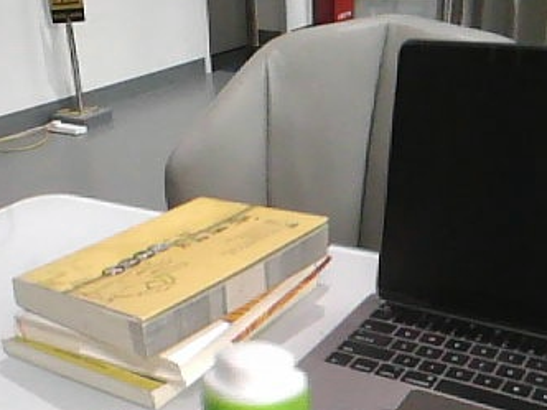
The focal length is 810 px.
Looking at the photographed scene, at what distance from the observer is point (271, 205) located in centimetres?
109.4

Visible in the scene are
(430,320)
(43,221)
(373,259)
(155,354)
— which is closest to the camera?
(155,354)

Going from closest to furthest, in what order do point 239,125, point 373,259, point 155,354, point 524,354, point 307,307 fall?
1. point 155,354
2. point 524,354
3. point 307,307
4. point 373,259
5. point 239,125

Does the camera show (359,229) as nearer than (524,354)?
No

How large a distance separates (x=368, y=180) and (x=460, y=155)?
0.473m

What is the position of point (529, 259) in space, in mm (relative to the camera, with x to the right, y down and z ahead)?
(187, 40, 601)

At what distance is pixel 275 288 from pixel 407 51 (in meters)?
0.204

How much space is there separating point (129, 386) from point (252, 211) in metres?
0.213

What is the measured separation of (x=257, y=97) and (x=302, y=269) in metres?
0.472

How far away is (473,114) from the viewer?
1.967ft

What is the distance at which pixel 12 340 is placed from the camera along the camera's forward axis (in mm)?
606

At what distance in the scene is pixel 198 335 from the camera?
1.822ft

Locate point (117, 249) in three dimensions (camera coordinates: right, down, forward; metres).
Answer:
(-0.124, 0.035, 0.641)

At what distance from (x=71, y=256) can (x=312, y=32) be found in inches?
22.70

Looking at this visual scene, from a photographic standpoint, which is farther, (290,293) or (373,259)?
(373,259)

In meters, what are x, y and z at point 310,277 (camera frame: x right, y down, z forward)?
(0.031, 0.061, 0.676)

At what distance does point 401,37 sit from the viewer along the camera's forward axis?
1.059 metres

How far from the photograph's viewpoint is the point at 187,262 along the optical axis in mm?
601

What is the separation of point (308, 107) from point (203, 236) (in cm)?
46.5

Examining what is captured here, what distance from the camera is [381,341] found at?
0.595 m

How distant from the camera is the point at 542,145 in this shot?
1.901ft

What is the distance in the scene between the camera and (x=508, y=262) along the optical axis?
60.9 centimetres

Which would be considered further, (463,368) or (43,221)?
(43,221)
